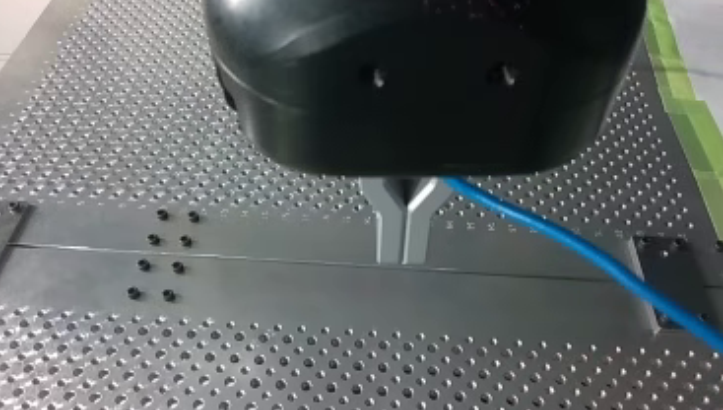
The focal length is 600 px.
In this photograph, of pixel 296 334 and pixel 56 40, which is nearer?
pixel 296 334

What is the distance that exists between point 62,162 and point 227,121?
175 millimetres

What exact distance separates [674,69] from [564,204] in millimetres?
291

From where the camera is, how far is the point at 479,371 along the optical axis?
1.555 ft

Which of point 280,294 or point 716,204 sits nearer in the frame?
point 280,294

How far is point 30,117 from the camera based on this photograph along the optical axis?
26.26 inches

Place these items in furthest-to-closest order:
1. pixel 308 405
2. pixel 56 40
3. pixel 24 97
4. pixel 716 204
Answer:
pixel 56 40, pixel 24 97, pixel 716 204, pixel 308 405

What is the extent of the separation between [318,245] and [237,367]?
138 millimetres

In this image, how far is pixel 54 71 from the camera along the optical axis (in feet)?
2.371

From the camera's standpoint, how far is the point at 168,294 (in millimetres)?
515

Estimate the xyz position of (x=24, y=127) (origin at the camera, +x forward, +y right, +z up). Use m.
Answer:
(0.657, -0.368, 0.085)

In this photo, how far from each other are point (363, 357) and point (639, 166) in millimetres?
366

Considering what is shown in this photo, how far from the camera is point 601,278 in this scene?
0.537 meters

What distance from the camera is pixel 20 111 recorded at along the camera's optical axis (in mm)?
673

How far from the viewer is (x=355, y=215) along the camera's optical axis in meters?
0.580

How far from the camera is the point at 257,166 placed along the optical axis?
62.4cm

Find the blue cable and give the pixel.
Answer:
[609,267]

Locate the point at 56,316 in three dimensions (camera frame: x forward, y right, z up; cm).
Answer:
(49.8, -25.6, -9.3)
